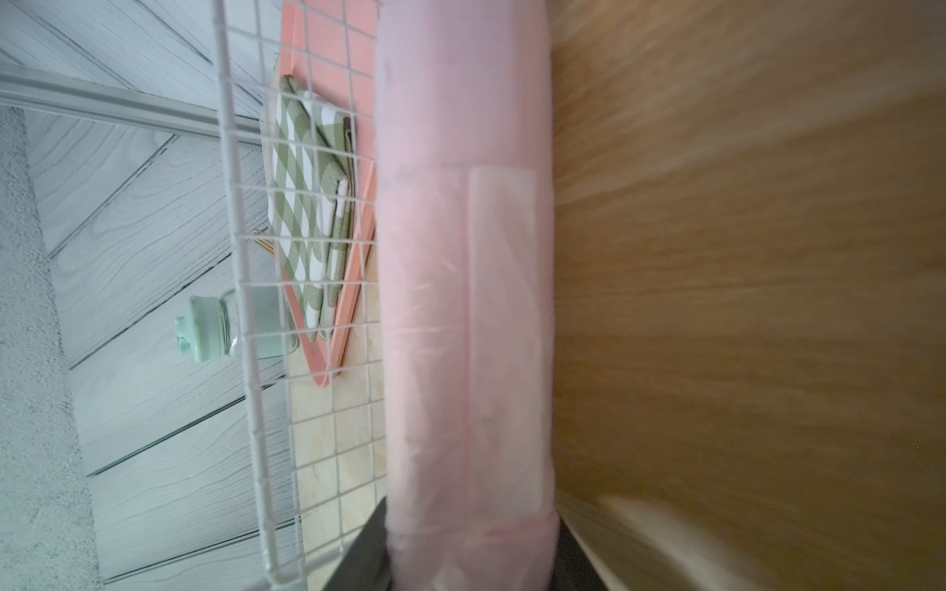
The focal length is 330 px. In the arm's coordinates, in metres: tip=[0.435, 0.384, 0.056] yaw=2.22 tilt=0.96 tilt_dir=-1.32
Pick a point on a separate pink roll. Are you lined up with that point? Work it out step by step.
Separate pink roll: pixel (461, 60)
Going straight down, the gripper lands at: (527, 471)
Gap right in the picture ≈ 0.014 m (measured in the arm's xy plane; from this camera angle, the point appears left of the landing spot)
Gap up in the picture ≈ 0.098 m
Picture right, in the arm's axes = (cos(yaw), sin(yaw)) = (cos(2.22), sin(2.22)) = (-0.605, 0.797)
Picture up, in the arm's axes = (-sin(yaw), cos(yaw)) = (-0.797, -0.605)
Move = gap right × picture right + gap up × picture up = 0.014 × (-0.605, 0.797) + 0.098 × (-0.797, -0.605) = (-0.087, -0.048) m
New position = tip + move = (0.435, 0.384) + (-0.087, -0.048) = (0.348, 0.336) m
Distance to move = √((-0.087)² + (-0.048)²) = 0.099 m
Lined up (within 0.02 m)? 0.099 ≥ 0.02, so no
